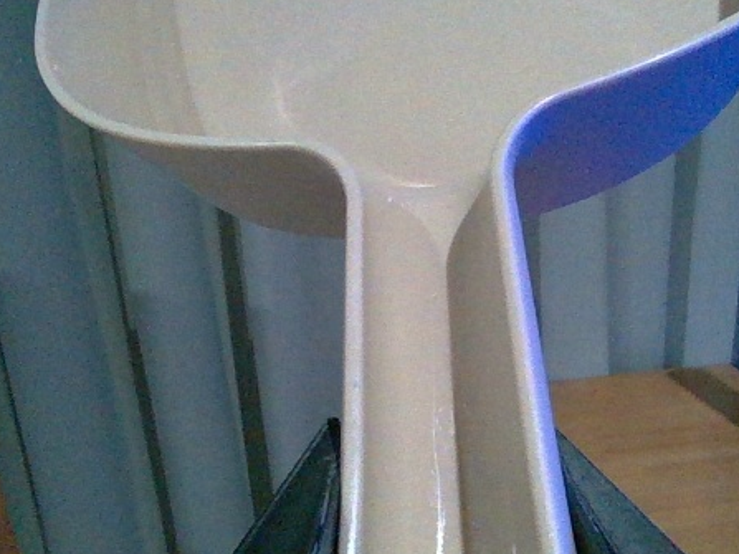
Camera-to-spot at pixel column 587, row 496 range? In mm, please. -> 76
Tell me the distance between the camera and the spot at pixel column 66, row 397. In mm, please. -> 783
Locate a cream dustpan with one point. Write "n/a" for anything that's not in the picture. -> column 395, row 47
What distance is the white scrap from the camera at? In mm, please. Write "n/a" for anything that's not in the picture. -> n/a
